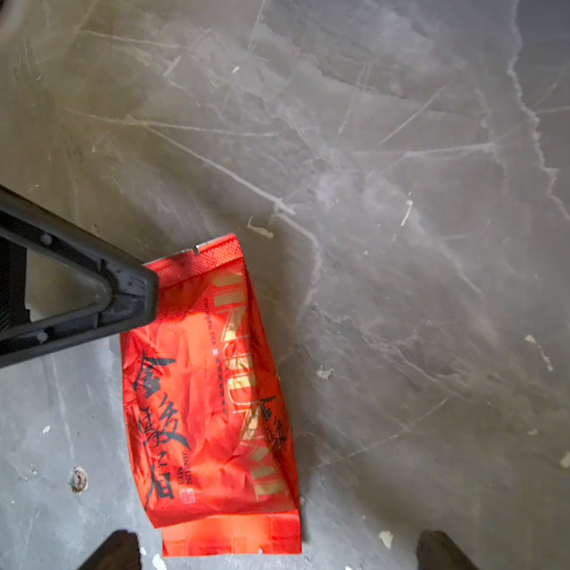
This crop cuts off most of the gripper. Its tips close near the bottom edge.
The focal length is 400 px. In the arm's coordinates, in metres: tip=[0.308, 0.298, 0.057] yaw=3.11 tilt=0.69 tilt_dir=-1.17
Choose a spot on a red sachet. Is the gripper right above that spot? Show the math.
Red sachet: pixel (202, 391)
Going straight down, the gripper lands at: (320, 498)
Offset right in the picture ≈ -0.035 m
Offset up in the picture ≈ 0.036 m
Picture right, in the arm's axes = (cos(yaw), sin(yaw)) = (cos(3.11), sin(3.11)) = (-1.000, 0.032)
Picture up, in the arm's axes = (-sin(yaw), cos(yaw)) = (-0.032, -1.000)
Move = offset right × picture right + offset up × picture up = -0.035 × (-1.000, 0.032) + 0.036 × (-0.032, -1.000) = (0.034, -0.037) m
New position = tip + move = (0.308, 0.298) + (0.034, -0.037) = (0.342, 0.261) m
Distance to move = √(0.034² + (-0.037)²) = 0.050 m
Lined up (within 0.02 m)? 0.050 ≥ 0.02, so no
